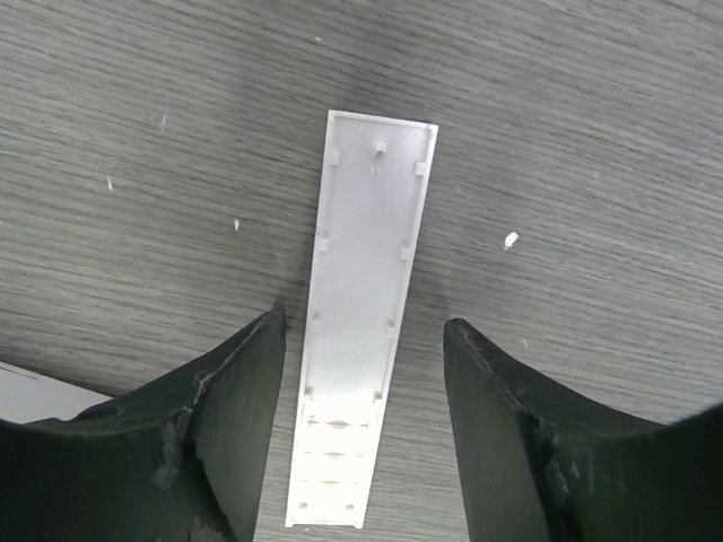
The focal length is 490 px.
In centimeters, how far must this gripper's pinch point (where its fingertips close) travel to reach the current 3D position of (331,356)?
1.7

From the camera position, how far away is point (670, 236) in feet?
0.49

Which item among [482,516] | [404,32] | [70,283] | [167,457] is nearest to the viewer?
[167,457]

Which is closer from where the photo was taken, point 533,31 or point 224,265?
point 533,31

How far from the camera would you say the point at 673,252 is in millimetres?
152

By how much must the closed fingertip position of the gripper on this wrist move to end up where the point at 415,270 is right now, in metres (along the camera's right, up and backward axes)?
(0.016, 0.018, 0.001)

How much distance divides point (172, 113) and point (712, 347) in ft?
0.62

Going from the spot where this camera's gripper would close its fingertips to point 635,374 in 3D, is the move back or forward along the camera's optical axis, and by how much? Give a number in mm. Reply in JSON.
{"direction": "forward", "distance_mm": 20}

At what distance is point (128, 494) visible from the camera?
0.06 m

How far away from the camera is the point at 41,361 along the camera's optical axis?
153 millimetres

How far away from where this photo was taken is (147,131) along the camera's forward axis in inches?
5.06

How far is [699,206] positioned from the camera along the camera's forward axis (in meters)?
0.15

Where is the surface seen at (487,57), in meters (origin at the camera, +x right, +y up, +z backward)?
(0.033, 0.056, -0.126)

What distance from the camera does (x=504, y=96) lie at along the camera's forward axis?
130mm

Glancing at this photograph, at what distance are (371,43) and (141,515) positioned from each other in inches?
4.41

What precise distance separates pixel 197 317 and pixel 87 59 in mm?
75

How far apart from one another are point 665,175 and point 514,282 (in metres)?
0.05

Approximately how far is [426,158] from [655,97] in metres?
0.07

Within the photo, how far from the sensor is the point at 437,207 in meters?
0.14

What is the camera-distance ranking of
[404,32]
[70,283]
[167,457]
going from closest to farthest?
[167,457], [404,32], [70,283]

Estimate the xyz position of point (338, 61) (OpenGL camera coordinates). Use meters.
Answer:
(-0.006, 0.053, -0.124)

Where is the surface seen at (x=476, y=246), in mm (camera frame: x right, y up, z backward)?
(35, 7, -147)

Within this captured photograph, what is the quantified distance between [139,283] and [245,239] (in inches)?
1.36

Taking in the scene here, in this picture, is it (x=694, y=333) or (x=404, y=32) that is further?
(x=694, y=333)

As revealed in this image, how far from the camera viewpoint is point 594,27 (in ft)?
0.41

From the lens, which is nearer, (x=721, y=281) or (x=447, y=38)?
(x=447, y=38)

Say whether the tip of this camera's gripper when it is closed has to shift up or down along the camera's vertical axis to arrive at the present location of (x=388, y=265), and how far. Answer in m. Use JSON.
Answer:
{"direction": "up", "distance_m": 0.019}
